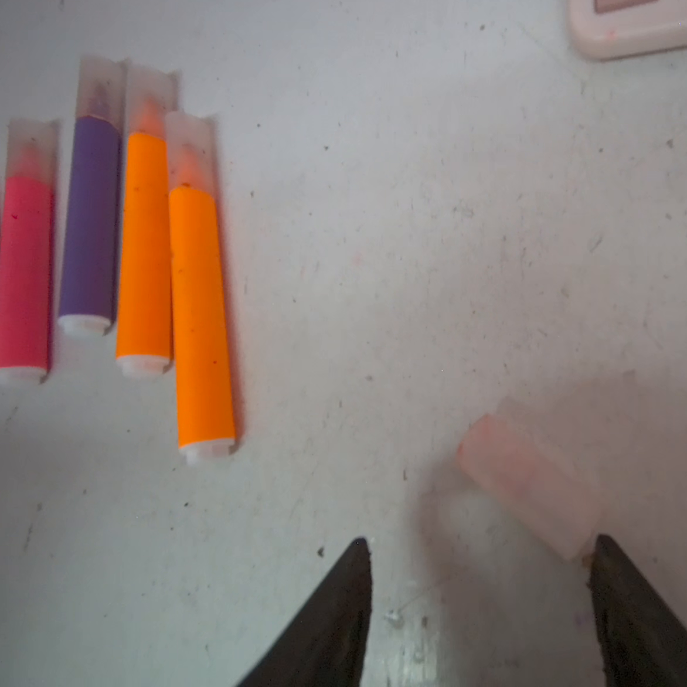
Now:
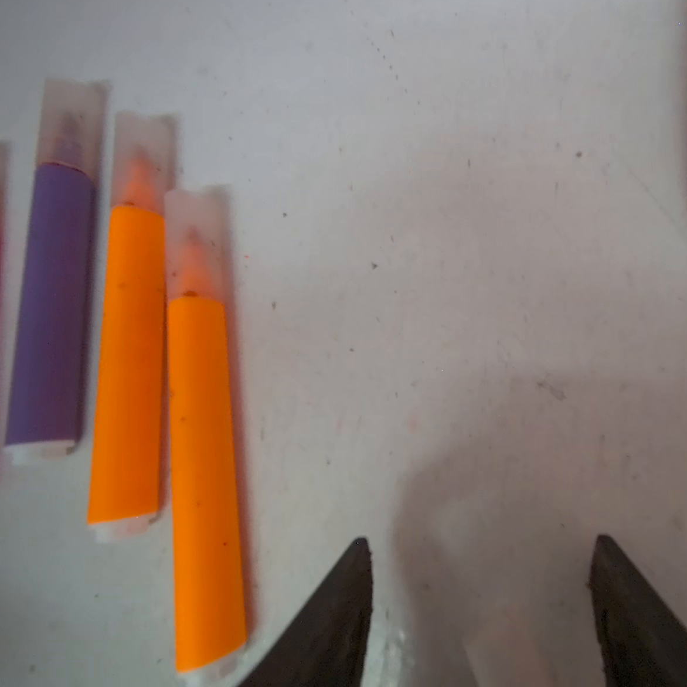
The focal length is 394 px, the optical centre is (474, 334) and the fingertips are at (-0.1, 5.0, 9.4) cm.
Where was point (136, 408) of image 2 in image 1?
[150, 277]
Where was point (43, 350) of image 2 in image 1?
[83, 250]
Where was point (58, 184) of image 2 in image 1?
[92, 131]
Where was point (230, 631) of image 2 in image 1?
[220, 424]
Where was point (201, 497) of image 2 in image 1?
[194, 326]
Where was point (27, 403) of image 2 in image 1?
[73, 288]
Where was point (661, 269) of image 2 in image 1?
[549, 99]
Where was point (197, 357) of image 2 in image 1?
[191, 229]
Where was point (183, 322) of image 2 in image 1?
[180, 204]
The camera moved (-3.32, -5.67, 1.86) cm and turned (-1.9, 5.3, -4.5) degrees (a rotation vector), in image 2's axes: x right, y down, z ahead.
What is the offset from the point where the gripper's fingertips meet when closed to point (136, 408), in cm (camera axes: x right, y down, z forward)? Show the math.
In image 1: (150, 277)
Lens distortion: small
Without the rotation = (150, 277) rotated by (1.9, -5.3, 4.5) degrees = (88, 229)
Disparity in y = 229 - 408 = -179 px
Pixels from centre = 229 - 334 = -105 px
Depth = (focal length · move down - pixels from centre · move ahead) / disparity = (394 · (-5.67) - (-105) · 1.86) / (-179) = (-2233.98 - (-195.3)) / (-179) = -2038.68 / (-179) = 11.4 cm
Right of the camera = (x - centre x) · depth / focal length = (136 - 474) · 11.4 / 394 = -9.8 cm
Down from the camera = (y - centre y) · depth / focal length = (408 - 334) · 11.4 / 394 = 2.1 cm
Offset = (right, down, depth) - fingertips = (-9.8, 2.1, 11.4) - (-0.1, 5.0, 9.4) = (-9.7, -2.9, 2.0) cm
Is that point where the fingertips would close? no
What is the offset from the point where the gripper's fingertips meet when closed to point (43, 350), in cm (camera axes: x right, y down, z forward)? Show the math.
In image 1: (83, 250)
Lens distortion: small
Without the rotation = (83, 250) rotated by (1.9, -5.3, 4.5) degrees = (8, 191)
Disparity in y = 191 - 350 = -159 px
Pixels from centre = 191 - 334 = -143 px
Depth = (focal length · move down - pixels from centre · move ahead) / disparity = (394 · (-5.67) - (-143) · 1.86) / (-159) = (-2233.98 - (-265.98)) / (-159) = -1968 / (-159) = 12.4 cm
Right of the camera = (x - centre x) · depth / focal length = (43 - 474) · 12.4 / 394 = -13.6 cm
Down from the camera = (y - centre y) · depth / focal length = (350 - 334) · 12.4 / 394 = 0.5 cm
Offset = (right, down, depth) - fingertips = (-13.6, 0.5, 12.4) - (-0.1, 5.0, 9.4) = (-13.5, -4.5, 3.0) cm
Is that point where the fingertips would close? no
